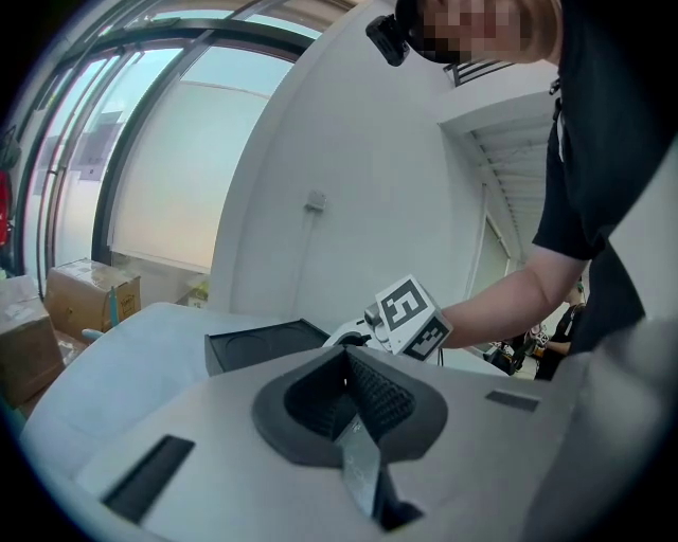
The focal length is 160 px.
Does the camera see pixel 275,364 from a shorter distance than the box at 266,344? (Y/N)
Y
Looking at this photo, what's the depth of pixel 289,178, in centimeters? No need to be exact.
64 cm
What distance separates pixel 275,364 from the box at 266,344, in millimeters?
266 mm
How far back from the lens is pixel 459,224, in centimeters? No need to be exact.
129 cm
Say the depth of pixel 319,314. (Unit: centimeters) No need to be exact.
82 cm
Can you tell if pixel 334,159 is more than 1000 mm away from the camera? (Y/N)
N
